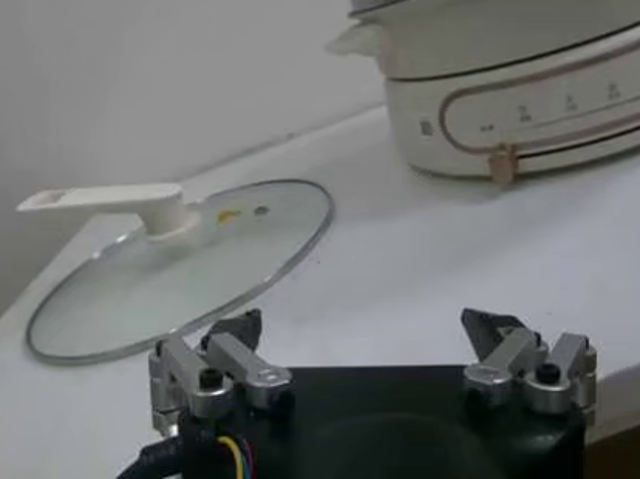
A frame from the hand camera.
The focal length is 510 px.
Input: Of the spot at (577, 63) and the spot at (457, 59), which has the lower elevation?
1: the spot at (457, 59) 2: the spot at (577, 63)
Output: 2
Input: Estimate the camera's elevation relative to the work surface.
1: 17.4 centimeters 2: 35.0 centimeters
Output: 1
